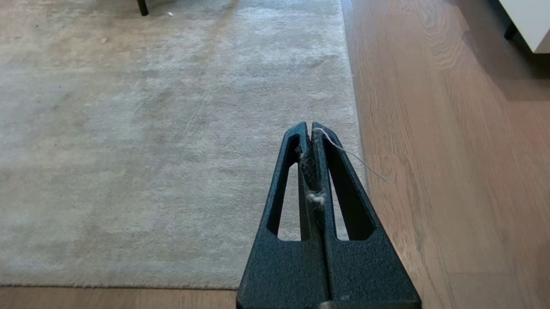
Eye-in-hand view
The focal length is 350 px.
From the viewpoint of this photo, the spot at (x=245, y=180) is 848 mm away.
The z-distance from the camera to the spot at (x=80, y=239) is 777 mm.
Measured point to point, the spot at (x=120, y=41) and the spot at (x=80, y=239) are 741 mm apart.
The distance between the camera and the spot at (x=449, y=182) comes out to 819 mm.
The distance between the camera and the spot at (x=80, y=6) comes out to 1355 mm.
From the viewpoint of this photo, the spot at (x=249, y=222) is 783 mm away.
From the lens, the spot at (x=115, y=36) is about 1228 mm away.
